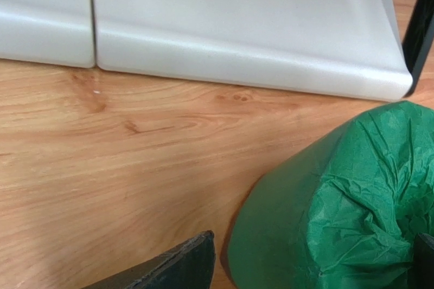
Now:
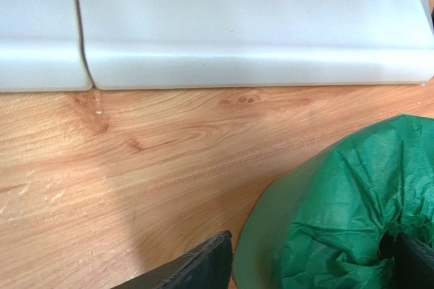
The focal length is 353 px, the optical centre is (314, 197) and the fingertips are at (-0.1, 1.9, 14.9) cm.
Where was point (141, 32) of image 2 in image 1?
[153, 19]
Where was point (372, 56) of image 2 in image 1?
[355, 69]
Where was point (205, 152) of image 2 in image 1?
[200, 141]
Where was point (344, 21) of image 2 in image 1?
[331, 37]
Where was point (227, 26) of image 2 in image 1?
[230, 26]
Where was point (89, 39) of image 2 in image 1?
[101, 17]
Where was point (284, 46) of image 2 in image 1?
[280, 50]
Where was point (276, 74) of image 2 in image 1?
[271, 75]
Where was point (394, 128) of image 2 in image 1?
[401, 108]
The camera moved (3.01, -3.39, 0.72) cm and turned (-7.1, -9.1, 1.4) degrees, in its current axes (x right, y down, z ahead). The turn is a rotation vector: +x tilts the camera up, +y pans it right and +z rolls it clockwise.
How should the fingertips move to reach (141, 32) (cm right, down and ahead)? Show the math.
Same point in image 1: (153, 19)
Lens distortion: small
Without the rotation = (153, 19) rotated by (7.1, 9.1, -1.4) degrees = (203, -23)
Disparity in x = 203 - 141 = 62 px
Pixels from centre = 203 - 314 = -111 px
Depth = (focal length · move right - pixels from centre · move ahead) / disparity = (353 · 3.01 - (-111) · 0.72) / 62 = (1062.53 - (-79.92)) / 62 = 1142.45 / 62 = 18.4 cm
Right of the camera = (x - centre x) · depth / focal length = (141 - 314) · 18.4 / 353 = -9.0 cm
Down from the camera = (y - centre y) · depth / focal length = (32 - 197) · 18.4 / 353 = -8.6 cm
Offset = (right, down, depth) - fingertips = (-9.0, -8.6, 18.4) - (-0.1, 1.9, 14.9) = (-8.9, -10.5, 3.5) cm
Would the fingertips close on that exact spot? no
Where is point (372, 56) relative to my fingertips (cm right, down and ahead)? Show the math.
Same point in image 1: (355, 69)
Lens distortion: small
Without the rotation = (355, 69) rotated by (7.1, 9.1, -1.4) degrees = (413, 10)
Disparity in y = 10 - 56 = -46 px
Pixels from centre = 10 - 197 = -187 px
Depth = (focal length · move down - pixels from centre · move ahead) / disparity = (353 · (-3.39) - (-187) · 0.72) / (-46) = (-1196.67 - (-134.64)) / (-46) = -1062.03 / (-46) = 23.1 cm
Right of the camera = (x - centre x) · depth / focal length = (372 - 314) · 23.1 / 353 = 3.8 cm
Down from the camera = (y - centre y) · depth / focal length = (56 - 197) · 23.1 / 353 = -9.2 cm
Offset = (right, down, depth) - fingertips = (3.8, -9.2, 23.1) - (-0.1, 1.9, 14.9) = (3.9, -11.1, 8.2) cm
Would the fingertips close on that exact spot? no
